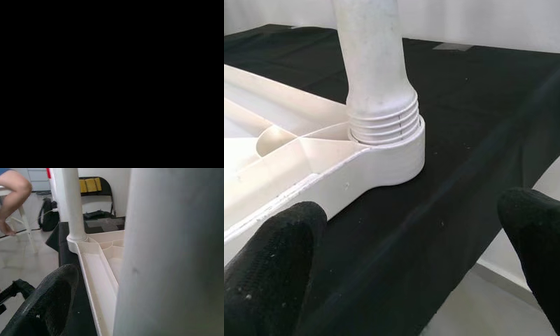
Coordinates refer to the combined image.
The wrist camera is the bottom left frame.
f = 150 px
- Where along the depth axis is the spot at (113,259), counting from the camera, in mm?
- approximately 375 mm
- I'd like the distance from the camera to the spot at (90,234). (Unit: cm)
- approximately 41.7 cm
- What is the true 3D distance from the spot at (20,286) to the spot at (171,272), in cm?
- approximately 25.1 cm
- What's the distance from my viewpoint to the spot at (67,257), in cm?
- approximately 39.5 cm
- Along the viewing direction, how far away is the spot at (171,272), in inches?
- approximately 3.4 in
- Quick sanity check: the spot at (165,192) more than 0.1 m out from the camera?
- no
